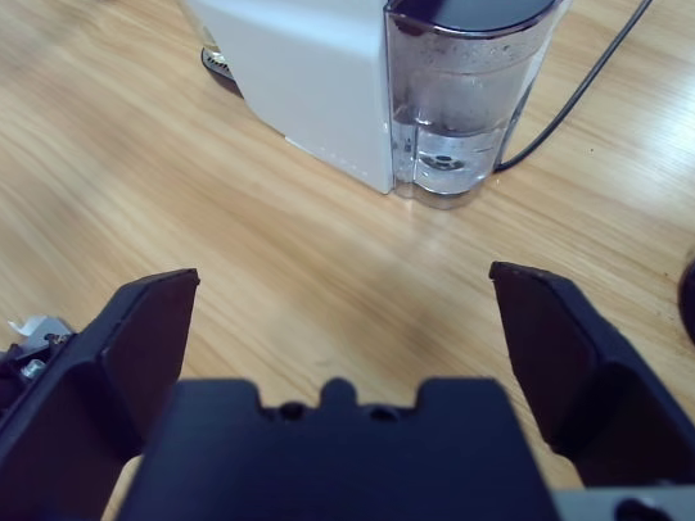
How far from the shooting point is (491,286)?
30.6cm

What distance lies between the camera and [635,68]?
36.2 cm

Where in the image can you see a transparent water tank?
[472,86]

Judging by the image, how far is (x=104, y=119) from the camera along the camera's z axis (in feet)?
1.446

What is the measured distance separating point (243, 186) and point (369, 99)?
0.174 meters

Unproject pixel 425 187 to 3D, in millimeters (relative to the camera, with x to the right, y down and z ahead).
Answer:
(64, -59, 318)

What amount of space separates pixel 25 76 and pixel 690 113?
74.0 cm

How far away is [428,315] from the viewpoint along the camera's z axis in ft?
0.999

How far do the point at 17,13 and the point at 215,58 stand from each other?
403 millimetres

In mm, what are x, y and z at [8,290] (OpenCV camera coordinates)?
(-344, 30, 372)

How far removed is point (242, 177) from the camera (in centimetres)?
38.2

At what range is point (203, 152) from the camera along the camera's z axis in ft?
1.317

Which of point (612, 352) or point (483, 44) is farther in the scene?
point (483, 44)

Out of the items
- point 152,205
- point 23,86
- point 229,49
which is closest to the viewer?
point 229,49

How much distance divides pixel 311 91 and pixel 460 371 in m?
0.235

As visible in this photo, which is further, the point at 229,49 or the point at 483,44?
the point at 229,49

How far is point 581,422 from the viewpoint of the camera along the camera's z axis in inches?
3.09

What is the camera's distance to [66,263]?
37.4 cm
